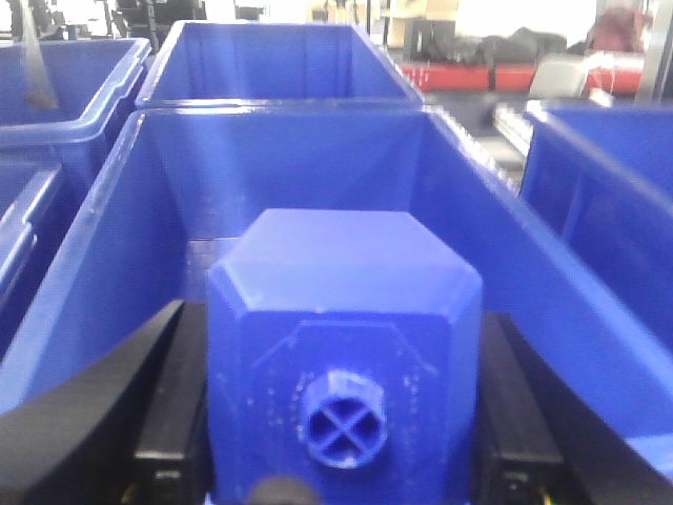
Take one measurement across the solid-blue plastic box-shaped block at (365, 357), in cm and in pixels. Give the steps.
Physical size ≈ 4.2 cm
Edges: (208, 355), (476, 360)
Size in pixels = sqrt((476 - 208)^2 + (360 - 355)^2) = 268 px
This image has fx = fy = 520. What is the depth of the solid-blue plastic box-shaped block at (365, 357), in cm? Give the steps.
Depth = focal length * physical size / size in pixels = 520 * 4.2 / 268 = 8.1 cm
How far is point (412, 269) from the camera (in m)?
0.084
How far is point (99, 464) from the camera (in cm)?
6.7
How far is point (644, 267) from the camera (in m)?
0.450
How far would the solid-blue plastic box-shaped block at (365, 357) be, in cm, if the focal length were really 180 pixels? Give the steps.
Depth = focal length * physical size / size in pixels = 180 * 4.2 / 268 = 2.8 cm
